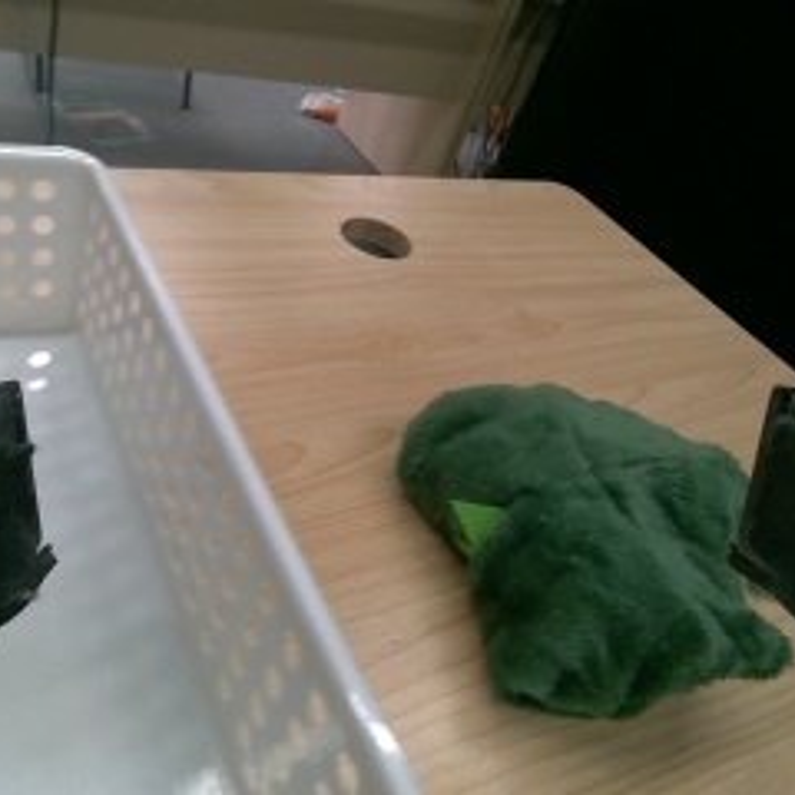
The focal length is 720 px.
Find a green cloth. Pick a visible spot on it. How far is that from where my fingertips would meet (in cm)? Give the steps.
Where the fingertips would meet: at (376, 445), depth ≈ 11.4 cm
Green cloth: at (621, 621), depth ≈ 22.9 cm
Forward = object depth - fingertip depth = 22.9 - 11.4 = 11.5 cm
Right of the fingertips ≈ 8.8 cm
Down from the fingertips ≈ 6.4 cm
Straight-line distance = √(forward² + right² + down²) = √(11.5² + 8.8² + 6.4²) = 15.8 cm
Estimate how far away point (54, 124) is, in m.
1.944
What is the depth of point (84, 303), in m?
0.314
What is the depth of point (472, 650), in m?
0.265
